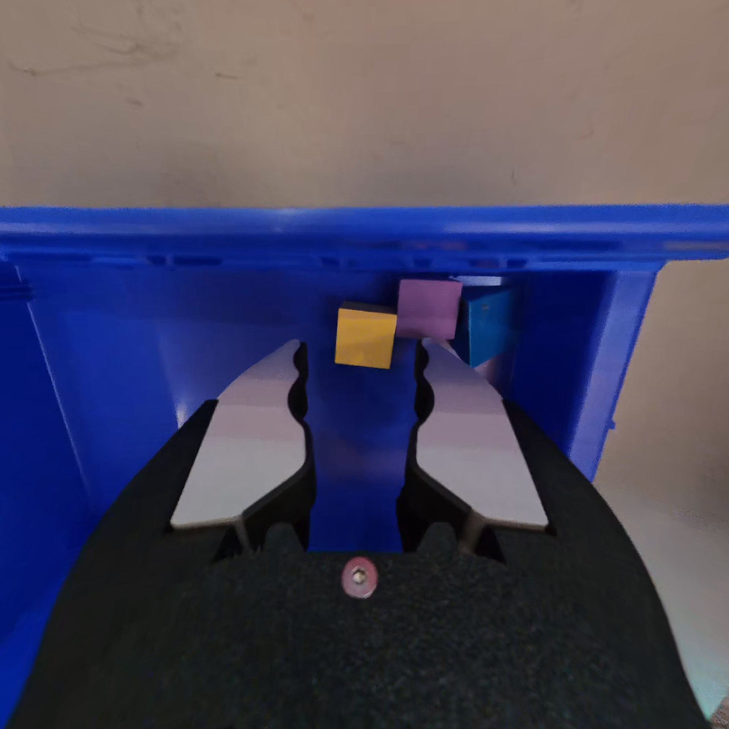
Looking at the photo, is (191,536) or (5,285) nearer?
(191,536)

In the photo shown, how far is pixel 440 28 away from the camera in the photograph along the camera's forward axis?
122mm

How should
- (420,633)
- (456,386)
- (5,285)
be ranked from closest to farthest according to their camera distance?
(420,633), (456,386), (5,285)

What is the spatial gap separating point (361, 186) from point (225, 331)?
10.0 cm

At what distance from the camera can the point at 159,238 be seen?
0.186 ft

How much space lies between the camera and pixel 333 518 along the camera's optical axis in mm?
200

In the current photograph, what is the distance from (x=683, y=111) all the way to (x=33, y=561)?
38.9 centimetres

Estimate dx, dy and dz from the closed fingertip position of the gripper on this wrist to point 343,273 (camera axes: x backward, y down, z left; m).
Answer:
(-0.007, -0.035, 0.009)

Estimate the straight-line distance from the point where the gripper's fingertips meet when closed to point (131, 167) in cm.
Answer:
13.7

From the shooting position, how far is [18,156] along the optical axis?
145mm

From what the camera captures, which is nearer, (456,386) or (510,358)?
(456,386)

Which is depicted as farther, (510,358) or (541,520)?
(510,358)

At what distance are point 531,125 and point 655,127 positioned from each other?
0.05 metres

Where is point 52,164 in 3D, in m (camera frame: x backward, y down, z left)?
(-0.146, -0.095, 0.149)

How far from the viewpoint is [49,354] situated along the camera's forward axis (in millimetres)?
174

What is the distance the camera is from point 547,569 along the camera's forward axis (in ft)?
0.18

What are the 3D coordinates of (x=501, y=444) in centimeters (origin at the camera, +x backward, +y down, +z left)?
(-7.7, 2.0, -3.5)

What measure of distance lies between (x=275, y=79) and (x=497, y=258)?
133 millimetres

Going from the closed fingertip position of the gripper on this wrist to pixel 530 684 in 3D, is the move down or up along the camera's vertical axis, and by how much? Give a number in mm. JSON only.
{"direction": "down", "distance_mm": 50}

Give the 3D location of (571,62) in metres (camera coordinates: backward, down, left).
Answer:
(-0.123, -0.121, -0.083)

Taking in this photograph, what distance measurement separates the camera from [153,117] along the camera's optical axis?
0.14 m

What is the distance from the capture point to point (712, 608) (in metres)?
0.21

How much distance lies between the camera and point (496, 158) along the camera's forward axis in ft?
0.44

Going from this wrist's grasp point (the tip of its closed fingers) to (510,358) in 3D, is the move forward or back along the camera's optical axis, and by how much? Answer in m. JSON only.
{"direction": "forward", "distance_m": 0.020}

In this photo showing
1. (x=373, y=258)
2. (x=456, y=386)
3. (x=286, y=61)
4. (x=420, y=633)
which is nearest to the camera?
(x=420, y=633)

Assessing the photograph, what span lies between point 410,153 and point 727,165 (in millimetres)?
135

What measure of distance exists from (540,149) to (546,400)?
0.359ft
